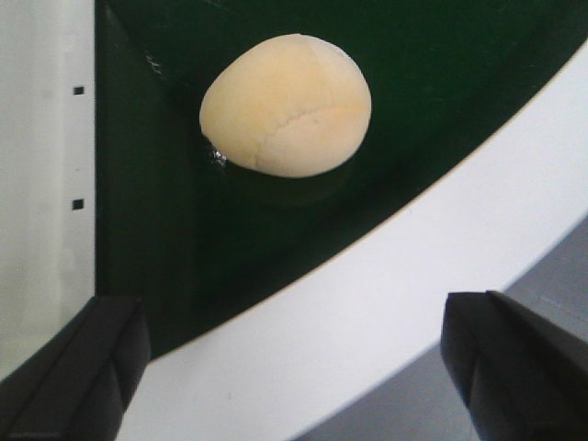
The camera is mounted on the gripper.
Give me the width of the yellow fruit, please.
Roughly 91 millimeters
Quick one: depth of the yellow fruit?
Roughly 222 millimeters
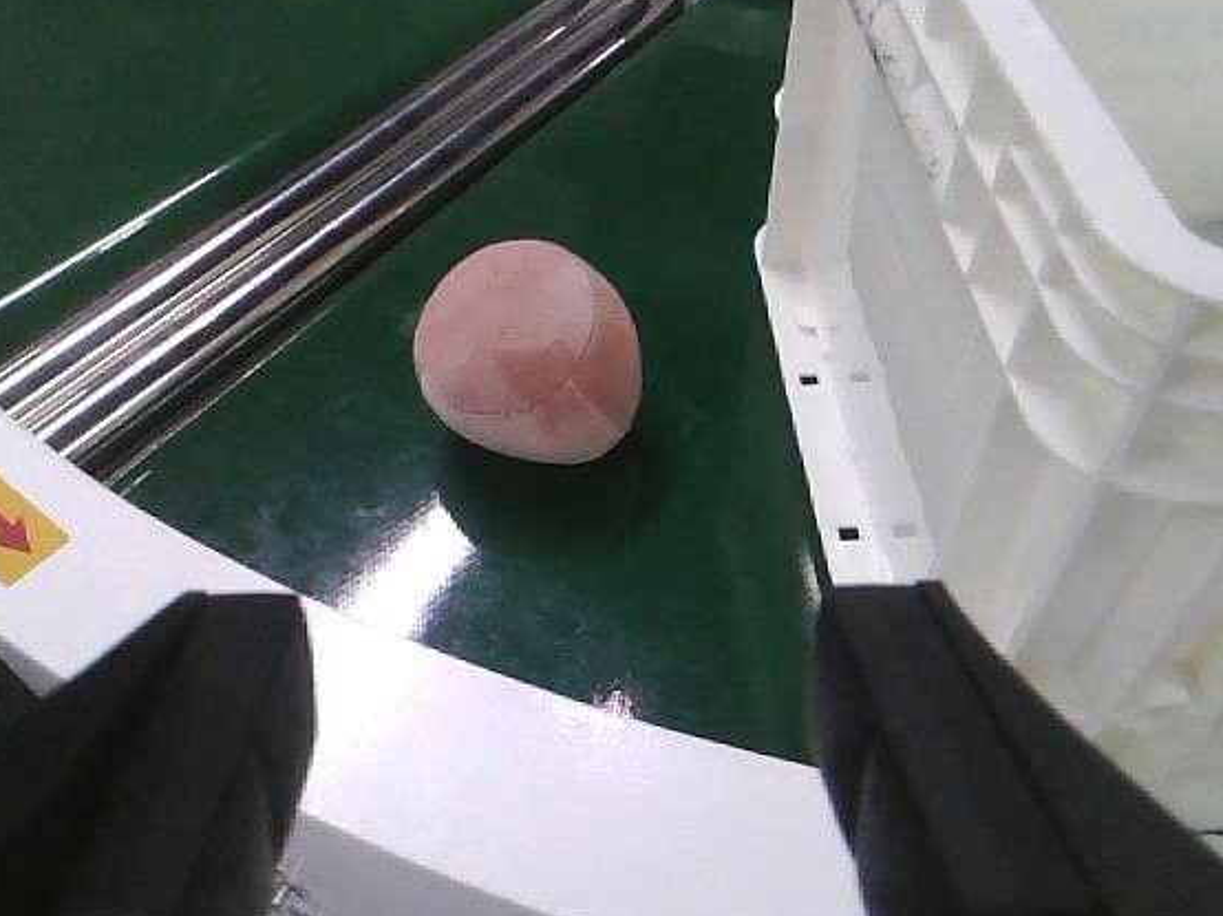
Give me the width of the pink fruit, please.
Roughly 84 millimeters
Quick one: depth of the pink fruit?
Roughly 386 millimeters
